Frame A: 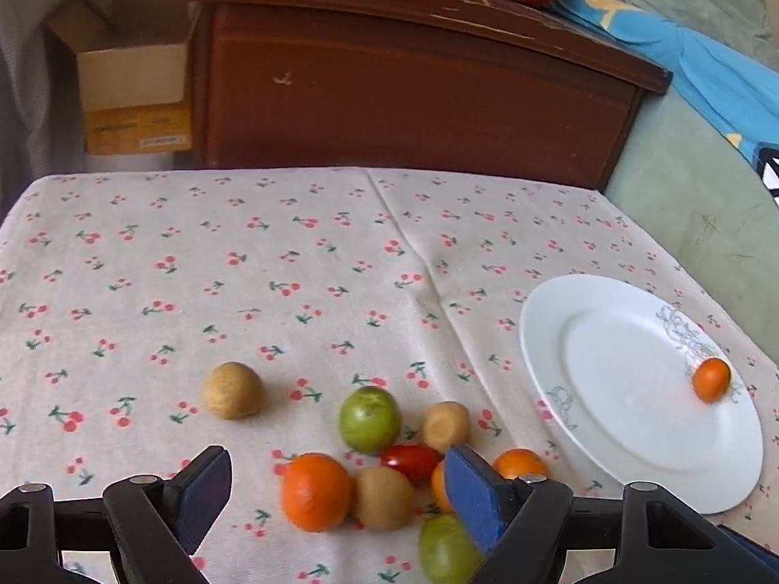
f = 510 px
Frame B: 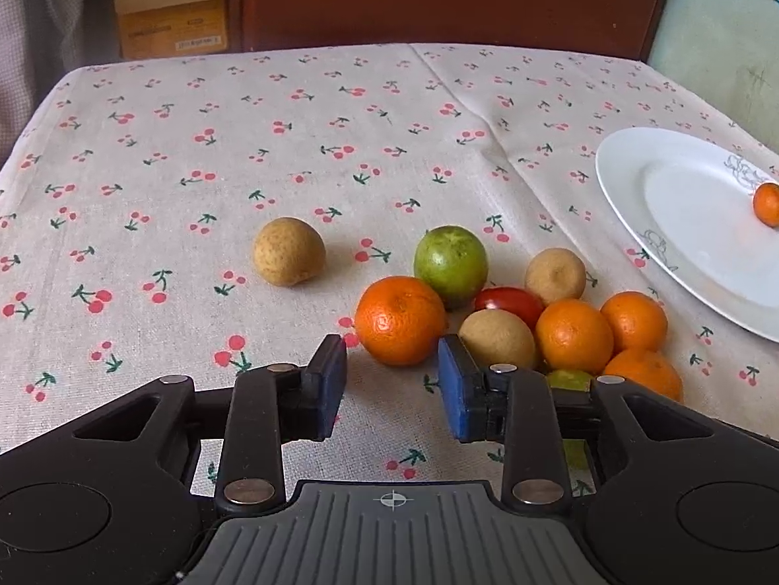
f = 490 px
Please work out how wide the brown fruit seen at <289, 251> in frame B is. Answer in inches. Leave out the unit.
1.1
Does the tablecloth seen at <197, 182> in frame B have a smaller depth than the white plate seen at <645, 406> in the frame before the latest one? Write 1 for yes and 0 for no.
1
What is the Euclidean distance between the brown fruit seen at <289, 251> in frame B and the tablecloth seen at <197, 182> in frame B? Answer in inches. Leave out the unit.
3.4
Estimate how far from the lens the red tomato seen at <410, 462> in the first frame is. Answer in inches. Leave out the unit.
8.6
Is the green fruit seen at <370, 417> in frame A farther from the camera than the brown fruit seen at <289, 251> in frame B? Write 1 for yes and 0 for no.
1
